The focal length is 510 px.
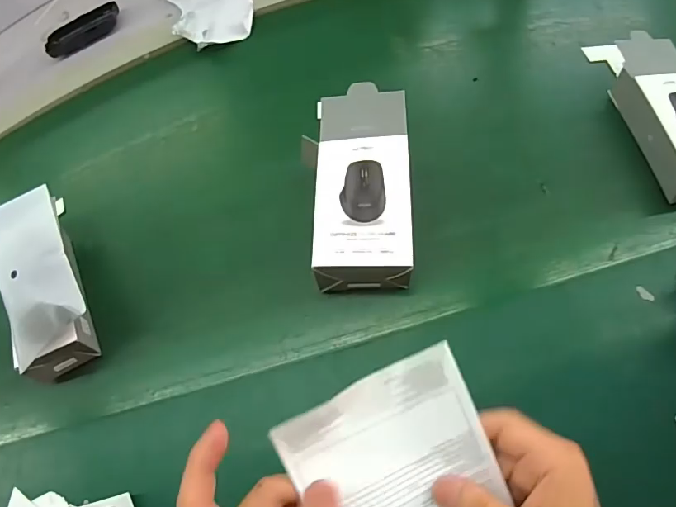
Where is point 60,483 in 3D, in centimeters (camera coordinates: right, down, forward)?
(-24.8, 19.3, 36.4)

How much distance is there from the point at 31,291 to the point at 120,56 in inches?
13.49

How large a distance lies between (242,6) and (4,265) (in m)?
0.376

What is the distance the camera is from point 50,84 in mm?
568

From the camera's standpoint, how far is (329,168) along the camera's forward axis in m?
0.389

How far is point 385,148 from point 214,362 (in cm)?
21.7

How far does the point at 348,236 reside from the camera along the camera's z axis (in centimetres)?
36.1

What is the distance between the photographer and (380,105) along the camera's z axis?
401 millimetres

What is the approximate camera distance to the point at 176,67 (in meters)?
0.529

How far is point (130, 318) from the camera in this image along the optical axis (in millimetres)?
439

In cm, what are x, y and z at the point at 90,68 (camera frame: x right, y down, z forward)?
(-30.8, -24.5, 56.0)

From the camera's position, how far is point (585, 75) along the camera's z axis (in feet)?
1.464

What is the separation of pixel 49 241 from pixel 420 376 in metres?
0.320

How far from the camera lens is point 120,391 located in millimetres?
397

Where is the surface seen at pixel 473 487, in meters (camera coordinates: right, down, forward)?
(0.069, 0.115, 0.228)

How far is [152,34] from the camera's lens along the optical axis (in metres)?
0.556
